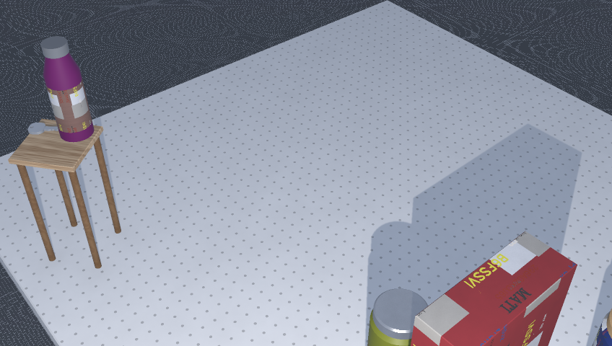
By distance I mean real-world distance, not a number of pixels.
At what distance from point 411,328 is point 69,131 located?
486 millimetres

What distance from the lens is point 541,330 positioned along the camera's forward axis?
75.0 cm

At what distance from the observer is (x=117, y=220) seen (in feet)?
3.41

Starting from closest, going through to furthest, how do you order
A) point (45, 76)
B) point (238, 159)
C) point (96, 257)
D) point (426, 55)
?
point (45, 76)
point (96, 257)
point (238, 159)
point (426, 55)

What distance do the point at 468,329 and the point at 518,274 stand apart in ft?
0.29

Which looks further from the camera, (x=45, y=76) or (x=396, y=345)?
(x=45, y=76)

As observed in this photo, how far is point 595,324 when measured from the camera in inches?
36.48

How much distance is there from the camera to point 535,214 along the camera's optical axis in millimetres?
1083

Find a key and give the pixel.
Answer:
(40, 128)

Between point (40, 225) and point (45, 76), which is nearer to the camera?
point (45, 76)

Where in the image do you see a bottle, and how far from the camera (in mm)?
[66,91], 863 mm

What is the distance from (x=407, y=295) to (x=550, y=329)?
0.16 m

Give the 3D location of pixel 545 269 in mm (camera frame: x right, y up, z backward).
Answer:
(237, -96, -710)

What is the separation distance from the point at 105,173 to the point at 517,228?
0.60 meters

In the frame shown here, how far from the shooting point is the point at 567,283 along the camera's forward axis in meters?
0.73

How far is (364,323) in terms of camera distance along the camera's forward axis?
0.93 m

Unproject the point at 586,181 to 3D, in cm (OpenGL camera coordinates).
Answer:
(44.7, -1.3, -114.1)

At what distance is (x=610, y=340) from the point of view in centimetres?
76.9

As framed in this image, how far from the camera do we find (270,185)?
3.717ft
